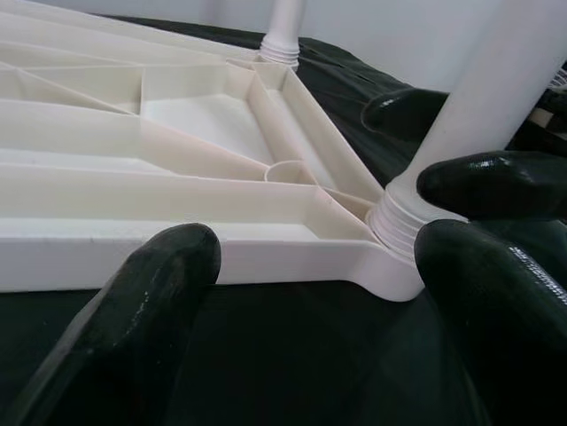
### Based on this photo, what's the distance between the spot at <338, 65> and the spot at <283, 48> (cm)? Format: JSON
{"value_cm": 23}

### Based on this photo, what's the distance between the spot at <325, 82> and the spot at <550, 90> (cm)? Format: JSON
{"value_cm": 38}

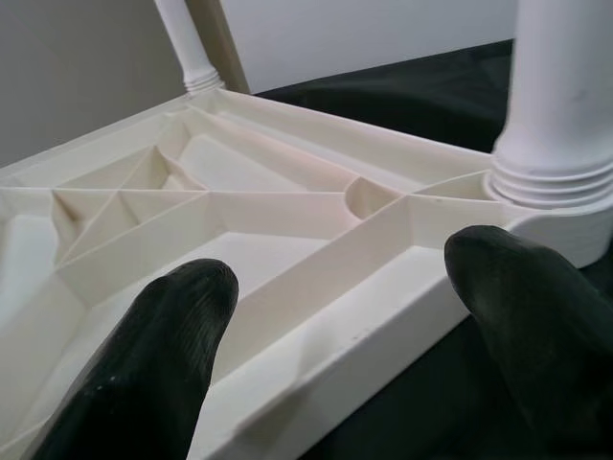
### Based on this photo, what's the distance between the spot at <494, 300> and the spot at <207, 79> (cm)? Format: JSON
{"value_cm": 46}

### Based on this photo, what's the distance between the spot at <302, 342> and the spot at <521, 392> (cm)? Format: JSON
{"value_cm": 9}

